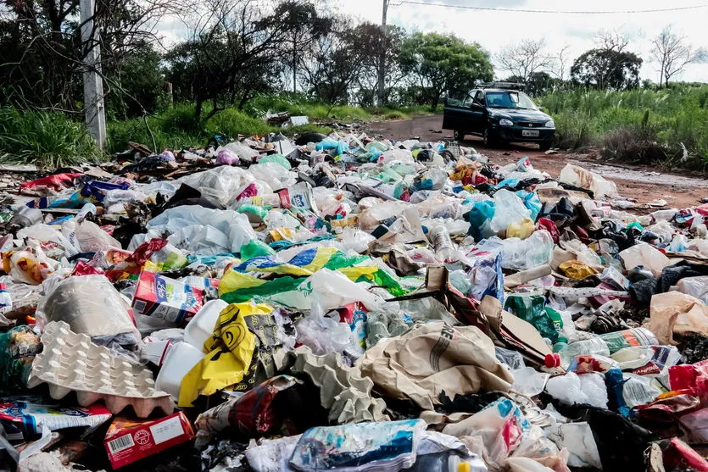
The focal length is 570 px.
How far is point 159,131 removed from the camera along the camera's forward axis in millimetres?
10836

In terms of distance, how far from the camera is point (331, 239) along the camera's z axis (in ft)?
13.5

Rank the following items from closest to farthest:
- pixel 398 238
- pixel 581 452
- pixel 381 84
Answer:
1. pixel 581 452
2. pixel 398 238
3. pixel 381 84

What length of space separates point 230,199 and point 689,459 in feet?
13.4

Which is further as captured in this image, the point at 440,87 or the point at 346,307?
the point at 440,87

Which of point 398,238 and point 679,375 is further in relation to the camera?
point 398,238

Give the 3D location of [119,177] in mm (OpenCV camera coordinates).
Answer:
(-2597, -649, 6355)

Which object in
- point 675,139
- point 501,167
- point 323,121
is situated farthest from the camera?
point 323,121

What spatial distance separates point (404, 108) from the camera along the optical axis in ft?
87.9

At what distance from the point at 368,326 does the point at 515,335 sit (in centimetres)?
66

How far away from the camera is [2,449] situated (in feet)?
5.36

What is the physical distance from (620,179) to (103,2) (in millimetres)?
8156

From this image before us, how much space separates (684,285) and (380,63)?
24754 mm

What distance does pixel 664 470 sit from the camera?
1724 millimetres

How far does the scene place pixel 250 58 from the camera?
520 inches

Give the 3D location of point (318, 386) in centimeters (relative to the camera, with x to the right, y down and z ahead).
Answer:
(-12, 50, 189)

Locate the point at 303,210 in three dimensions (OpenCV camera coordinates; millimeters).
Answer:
(-444, -226, 5078)

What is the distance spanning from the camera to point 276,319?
2365mm

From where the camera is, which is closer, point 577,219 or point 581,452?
point 581,452

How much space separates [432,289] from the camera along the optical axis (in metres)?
2.72

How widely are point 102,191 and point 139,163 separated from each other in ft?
7.12

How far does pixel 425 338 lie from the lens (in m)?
2.22

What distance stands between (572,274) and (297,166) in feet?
14.0
